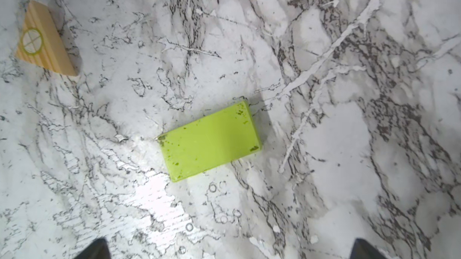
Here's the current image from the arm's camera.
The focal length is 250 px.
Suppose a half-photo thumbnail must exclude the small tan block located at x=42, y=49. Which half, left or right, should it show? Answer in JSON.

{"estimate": "right"}

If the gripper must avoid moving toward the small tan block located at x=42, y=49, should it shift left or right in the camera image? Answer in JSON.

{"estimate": "right"}

